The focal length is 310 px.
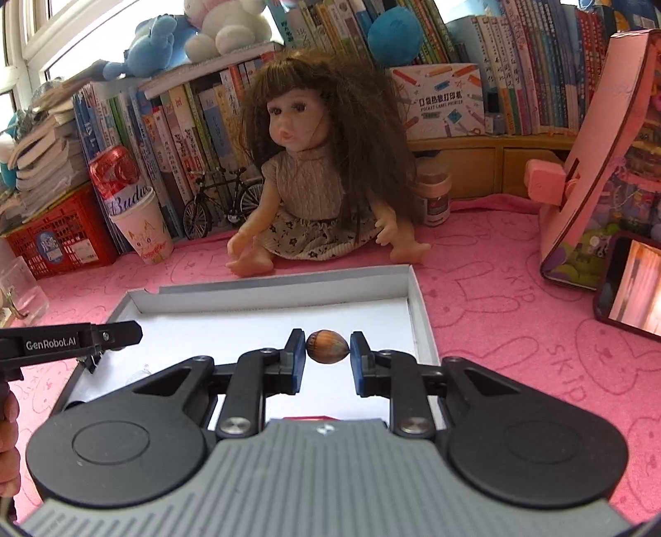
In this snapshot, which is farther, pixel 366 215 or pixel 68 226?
pixel 68 226

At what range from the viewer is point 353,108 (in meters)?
0.25

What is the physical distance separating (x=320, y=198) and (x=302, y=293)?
0.363ft

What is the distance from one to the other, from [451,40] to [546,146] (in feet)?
0.65

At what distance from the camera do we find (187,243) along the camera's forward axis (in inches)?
17.10

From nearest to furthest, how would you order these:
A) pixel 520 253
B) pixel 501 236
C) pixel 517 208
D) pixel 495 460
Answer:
pixel 495 460 → pixel 520 253 → pixel 501 236 → pixel 517 208

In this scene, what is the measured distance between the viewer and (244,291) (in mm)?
275

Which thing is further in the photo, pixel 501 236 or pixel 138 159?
pixel 138 159

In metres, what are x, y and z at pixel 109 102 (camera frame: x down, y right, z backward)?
(-0.248, -0.335, -0.337)

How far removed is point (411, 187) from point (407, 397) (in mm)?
280

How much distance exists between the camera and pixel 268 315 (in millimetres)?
274

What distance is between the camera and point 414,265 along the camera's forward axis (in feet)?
0.99

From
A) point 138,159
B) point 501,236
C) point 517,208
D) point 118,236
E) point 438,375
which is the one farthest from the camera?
point 118,236

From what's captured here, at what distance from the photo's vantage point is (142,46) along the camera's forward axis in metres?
0.32

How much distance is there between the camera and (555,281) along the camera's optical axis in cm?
23.7

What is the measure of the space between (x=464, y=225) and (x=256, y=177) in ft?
0.93

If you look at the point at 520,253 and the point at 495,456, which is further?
the point at 520,253

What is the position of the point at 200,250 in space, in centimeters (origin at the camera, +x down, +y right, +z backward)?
(-1.9, -18.1, -41.3)

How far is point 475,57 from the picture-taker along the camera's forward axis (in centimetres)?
30.4

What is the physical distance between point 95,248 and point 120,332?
1.233 feet

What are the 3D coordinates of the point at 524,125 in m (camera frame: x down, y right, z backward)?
(-0.191, 0.273, -0.330)

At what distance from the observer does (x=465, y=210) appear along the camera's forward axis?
373mm

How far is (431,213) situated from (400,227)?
2.45 inches
